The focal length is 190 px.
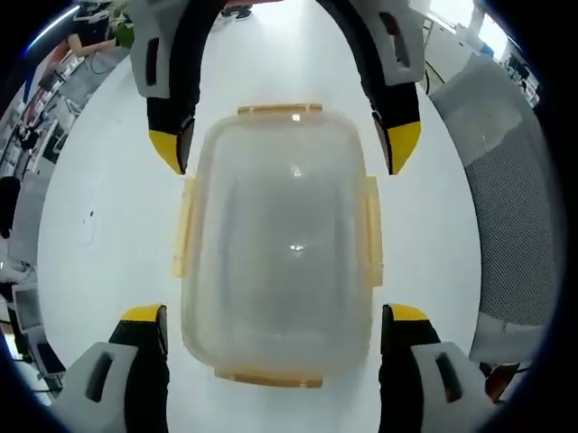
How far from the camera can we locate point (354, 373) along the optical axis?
0.13m

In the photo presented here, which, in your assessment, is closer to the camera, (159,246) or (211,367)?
(211,367)

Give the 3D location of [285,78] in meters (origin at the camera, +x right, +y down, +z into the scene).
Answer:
(0.003, -0.211, 0.232)

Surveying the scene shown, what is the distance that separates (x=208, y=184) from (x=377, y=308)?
21.3 centimetres

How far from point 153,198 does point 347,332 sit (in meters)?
0.26

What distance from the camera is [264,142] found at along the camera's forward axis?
0.663 ft

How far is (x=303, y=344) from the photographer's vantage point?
0.491ft

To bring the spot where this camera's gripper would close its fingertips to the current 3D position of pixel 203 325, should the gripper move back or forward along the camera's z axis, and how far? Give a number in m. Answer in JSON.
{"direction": "forward", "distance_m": 0.036}

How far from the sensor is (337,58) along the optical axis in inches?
9.64

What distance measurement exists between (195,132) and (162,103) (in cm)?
17.0

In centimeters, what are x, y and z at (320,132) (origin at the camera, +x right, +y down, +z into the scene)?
(4.1, -9.8, 19.9)

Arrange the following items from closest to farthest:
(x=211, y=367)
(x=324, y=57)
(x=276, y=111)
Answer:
(x=211, y=367) → (x=276, y=111) → (x=324, y=57)

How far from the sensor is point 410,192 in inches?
6.71

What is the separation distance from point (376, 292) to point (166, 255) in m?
0.22

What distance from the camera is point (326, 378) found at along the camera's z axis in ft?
0.44

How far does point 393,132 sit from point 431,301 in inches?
6.76

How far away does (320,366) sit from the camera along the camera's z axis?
141 mm

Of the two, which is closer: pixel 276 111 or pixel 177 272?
pixel 177 272

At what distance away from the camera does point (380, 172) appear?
17.9cm

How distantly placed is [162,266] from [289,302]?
14.3 cm

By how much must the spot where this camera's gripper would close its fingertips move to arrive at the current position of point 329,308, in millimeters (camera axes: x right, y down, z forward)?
(43, 29, 29)

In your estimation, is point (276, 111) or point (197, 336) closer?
point (197, 336)

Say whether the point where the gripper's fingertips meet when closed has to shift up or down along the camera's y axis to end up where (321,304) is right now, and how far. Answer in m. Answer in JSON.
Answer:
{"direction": "down", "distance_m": 0.025}

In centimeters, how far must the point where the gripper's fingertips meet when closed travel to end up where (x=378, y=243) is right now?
10.3

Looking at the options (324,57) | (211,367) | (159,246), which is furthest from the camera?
(324,57)

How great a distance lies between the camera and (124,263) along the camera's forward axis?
0.605 feet

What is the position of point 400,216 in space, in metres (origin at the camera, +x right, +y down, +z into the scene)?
(0.116, -0.003, 0.166)
